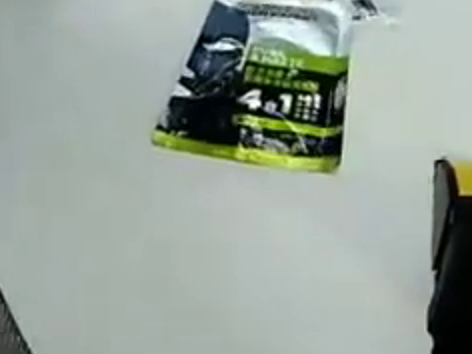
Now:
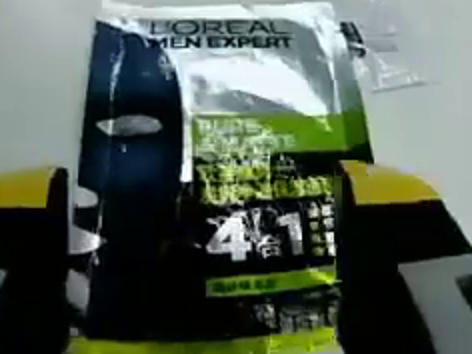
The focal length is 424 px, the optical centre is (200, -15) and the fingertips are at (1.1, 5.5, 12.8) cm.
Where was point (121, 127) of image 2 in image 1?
[215, 46]
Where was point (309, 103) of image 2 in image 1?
[319, 48]
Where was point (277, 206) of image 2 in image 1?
[281, 90]
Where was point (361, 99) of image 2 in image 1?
[349, 50]
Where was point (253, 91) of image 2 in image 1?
[287, 38]
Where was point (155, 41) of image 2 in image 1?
[243, 11]
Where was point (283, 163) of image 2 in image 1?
[292, 71]
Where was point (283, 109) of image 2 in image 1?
[302, 48]
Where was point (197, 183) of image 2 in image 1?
[243, 72]
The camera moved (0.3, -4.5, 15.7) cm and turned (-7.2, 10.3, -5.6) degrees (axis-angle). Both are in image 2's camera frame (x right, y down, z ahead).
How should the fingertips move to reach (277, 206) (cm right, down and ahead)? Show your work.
Match in image 1: (281, 90)
Lens distortion: too large to triangulate
Depth ≈ 13.7 cm
Right of the camera ≈ 2.8 cm
Down from the camera ≈ 8.0 cm
Offset = (right, down, depth) - fingertips = (2.8, 8.0, 13.7) - (1.1, 5.5, 12.8) = (1.7, 2.5, 0.9) cm
Is that point where the fingertips would close? no
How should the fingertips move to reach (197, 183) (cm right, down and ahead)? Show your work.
Match in image 1: (243, 72)
Lens distortion: noticeable, but triangulation still works here
With the camera's turn undone = (243, 72) rotated by (7.2, -10.3, 5.6) degrees = (161, 18)
Disparity in y = 18 - 183 = -165 px
Pixels from centre = 18 - (-15) = 33 px
Depth = (focal length * move down - pixels from centre * move ahead) / disparity = (424 * (-4.5) - 33 * 15.7) / (-165) = (-1908 - 518.1) / (-165) = -2426.1 / (-165) = 14.7 cm
Right of the camera ≈ -0.1 cm
Down from the camera ≈ 7.4 cm
Offset = (right, down, depth) - fingertips = (-0.1, 7.4, 14.7) - (1.1, 5.5, 12.8) = (-1.2, 1.9, 1.9) cm
Is that point where the fingertips would close? no
